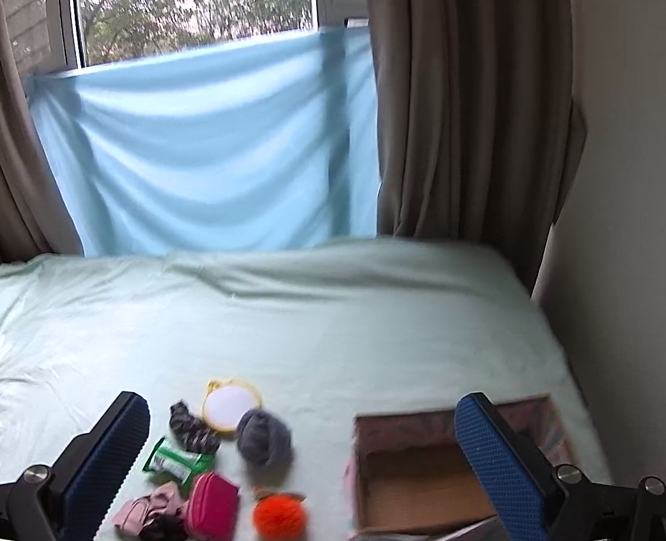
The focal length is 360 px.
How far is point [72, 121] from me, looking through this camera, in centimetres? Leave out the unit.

96.3

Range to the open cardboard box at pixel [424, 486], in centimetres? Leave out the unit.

44.8

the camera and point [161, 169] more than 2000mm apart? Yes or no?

no

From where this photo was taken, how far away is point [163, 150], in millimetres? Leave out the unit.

1057

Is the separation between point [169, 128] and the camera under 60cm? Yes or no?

no

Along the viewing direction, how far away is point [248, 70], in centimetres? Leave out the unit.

93.9

